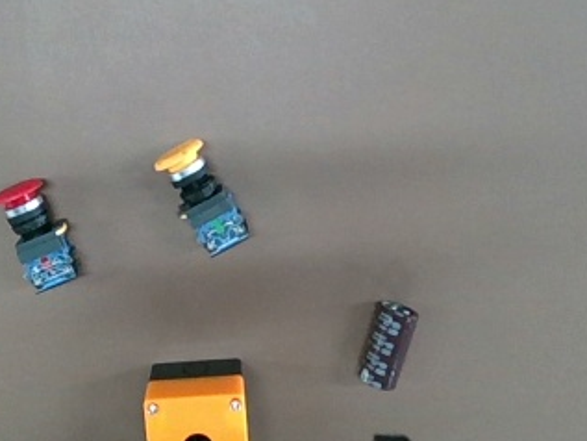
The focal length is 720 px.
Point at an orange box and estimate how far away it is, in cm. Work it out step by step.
Pixel: (197, 401)
Edges: (146, 432), (246, 425)
Size in the image = sqrt((246 - 146)^2 + (432 - 425)^2) = 100 px
Real size: about 7.1 cm
Distance = focal length * real size / size in the image = 720 * 7.1 / 100 = 51.1 cm
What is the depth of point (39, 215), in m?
0.518
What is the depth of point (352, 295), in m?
0.556
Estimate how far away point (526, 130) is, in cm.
53.1
